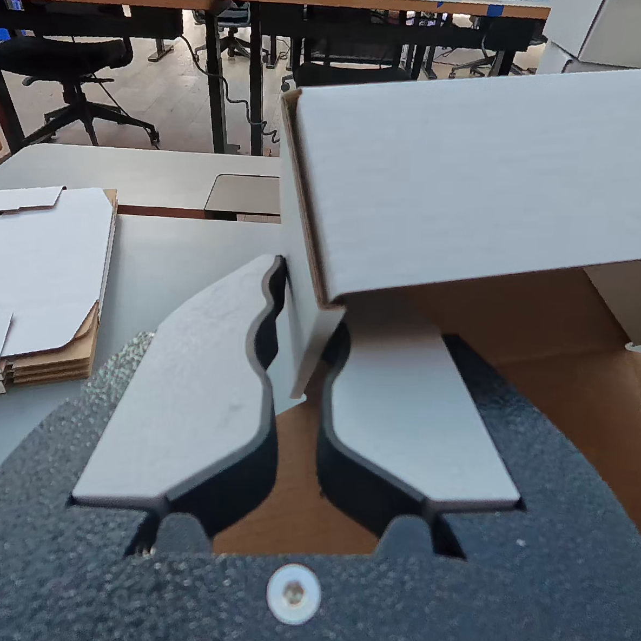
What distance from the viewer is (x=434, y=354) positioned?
9.0 cm

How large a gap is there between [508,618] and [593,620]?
0.012 m

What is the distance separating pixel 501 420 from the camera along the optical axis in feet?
0.254

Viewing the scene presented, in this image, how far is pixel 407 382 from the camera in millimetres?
84

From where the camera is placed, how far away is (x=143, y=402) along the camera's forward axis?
0.077 metres

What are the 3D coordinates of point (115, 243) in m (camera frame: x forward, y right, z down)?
(0.411, -0.202, -0.077)

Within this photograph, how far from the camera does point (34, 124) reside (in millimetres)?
2401

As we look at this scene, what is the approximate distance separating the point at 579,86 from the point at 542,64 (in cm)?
47.8

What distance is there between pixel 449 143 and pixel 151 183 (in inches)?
19.55

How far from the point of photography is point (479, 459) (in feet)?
0.233

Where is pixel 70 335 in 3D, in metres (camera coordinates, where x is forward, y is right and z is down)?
(0.287, -0.171, 0.008)

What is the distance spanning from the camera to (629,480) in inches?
6.95

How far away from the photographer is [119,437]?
0.231 feet

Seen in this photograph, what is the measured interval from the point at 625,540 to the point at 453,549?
0.074 feet

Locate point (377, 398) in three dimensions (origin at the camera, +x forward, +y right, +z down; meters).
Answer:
(0.080, 0.010, 0.013)

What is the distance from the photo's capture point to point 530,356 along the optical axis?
189 millimetres
